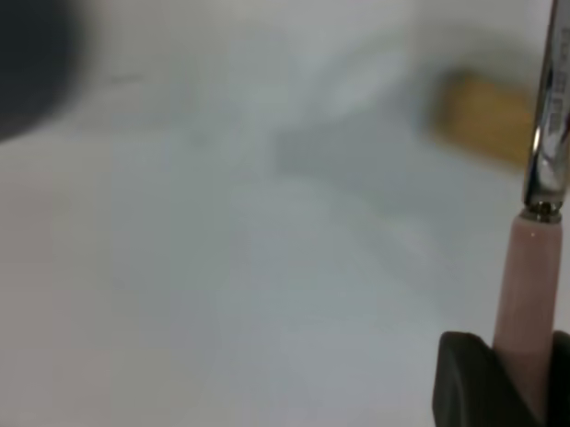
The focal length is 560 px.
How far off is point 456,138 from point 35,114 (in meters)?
0.19

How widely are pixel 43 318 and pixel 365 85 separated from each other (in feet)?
0.68

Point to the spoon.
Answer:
(532,299)

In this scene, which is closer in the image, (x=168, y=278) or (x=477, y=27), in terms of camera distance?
(x=477, y=27)

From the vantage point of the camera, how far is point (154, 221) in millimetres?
277

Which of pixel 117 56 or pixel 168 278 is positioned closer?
pixel 117 56

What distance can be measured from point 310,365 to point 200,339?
0.06 metres

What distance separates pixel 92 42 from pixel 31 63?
30mm

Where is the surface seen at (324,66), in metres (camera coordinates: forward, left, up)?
(0.244, -0.017, 0.064)

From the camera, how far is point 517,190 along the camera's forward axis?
260mm

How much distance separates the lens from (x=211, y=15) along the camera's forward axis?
0.24 metres

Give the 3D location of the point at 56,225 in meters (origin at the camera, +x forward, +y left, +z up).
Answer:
(0.281, 0.114, -0.006)

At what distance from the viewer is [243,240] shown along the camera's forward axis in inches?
10.93

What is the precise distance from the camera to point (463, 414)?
90 millimetres

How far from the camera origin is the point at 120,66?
0.25 meters

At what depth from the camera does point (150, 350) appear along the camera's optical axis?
0.31m

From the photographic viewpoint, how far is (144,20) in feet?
0.79
